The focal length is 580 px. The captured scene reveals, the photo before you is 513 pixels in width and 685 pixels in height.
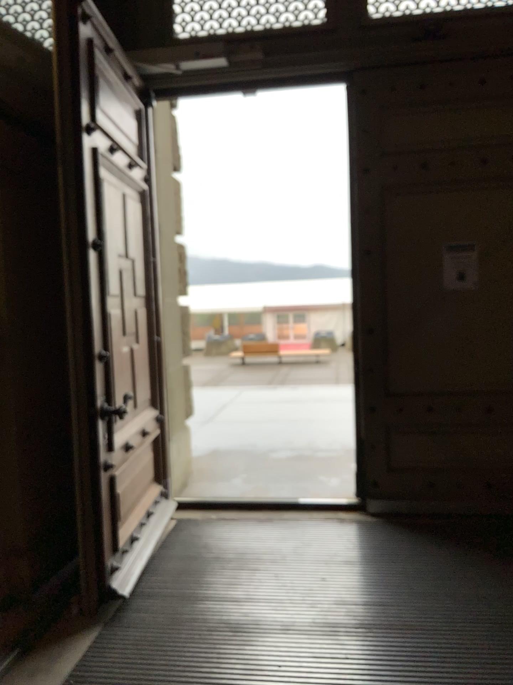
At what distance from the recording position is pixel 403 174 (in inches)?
147

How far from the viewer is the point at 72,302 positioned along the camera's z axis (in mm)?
2564

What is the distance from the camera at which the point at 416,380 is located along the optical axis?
382 centimetres

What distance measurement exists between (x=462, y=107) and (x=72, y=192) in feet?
8.22

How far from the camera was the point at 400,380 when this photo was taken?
3836 mm

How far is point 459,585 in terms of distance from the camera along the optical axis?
9.37ft

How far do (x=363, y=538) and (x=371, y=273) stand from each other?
167cm

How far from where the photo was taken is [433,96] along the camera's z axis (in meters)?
3.66

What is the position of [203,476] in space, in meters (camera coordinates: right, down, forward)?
(-0.44, 1.09, 4.67)

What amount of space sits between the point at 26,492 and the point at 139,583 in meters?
0.76

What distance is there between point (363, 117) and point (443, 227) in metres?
0.87

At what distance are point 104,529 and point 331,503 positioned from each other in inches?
71.0

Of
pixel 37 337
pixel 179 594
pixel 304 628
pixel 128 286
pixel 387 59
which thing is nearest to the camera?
pixel 304 628

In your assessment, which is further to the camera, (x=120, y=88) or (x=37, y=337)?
(x=120, y=88)

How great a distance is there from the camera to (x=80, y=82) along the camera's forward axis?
266 cm

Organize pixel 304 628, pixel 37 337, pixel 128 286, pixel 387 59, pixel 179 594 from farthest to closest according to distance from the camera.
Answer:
pixel 387 59 > pixel 128 286 > pixel 37 337 > pixel 179 594 > pixel 304 628

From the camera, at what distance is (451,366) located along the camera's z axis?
3775 millimetres

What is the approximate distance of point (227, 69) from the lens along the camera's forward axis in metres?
3.72

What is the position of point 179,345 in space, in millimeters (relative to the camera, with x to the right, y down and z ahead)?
(-647, 39, 4770)

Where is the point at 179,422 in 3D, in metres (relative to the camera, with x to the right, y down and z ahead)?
(-0.64, 0.67, 4.75)

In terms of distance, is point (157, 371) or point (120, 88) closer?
point (120, 88)

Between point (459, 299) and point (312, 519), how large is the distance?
67.8 inches
